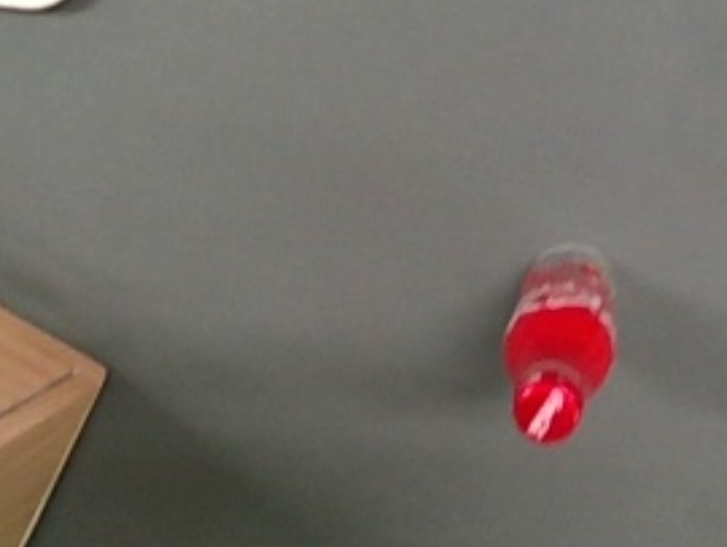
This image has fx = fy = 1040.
<question>Camera distance of point [9, 281] in meters?</question>
<answer>0.658 metres</answer>
<question>I want to know how far point [235, 486] is from the camera. I need it in meters.</question>
<answer>0.657 metres</answer>
<question>How far is it from point [523, 130] over to point [41, 354] in meters?</question>
<answer>0.308 metres</answer>
